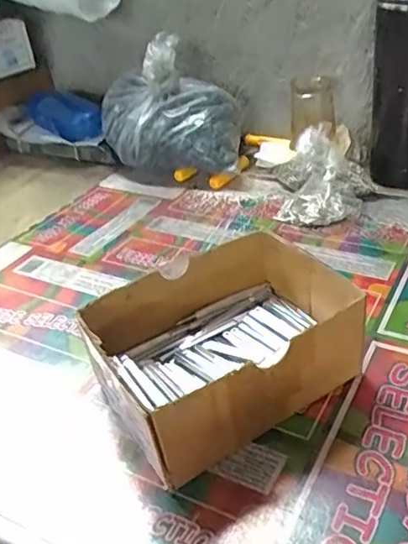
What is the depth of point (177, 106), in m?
0.612
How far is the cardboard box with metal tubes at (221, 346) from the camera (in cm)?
37.7
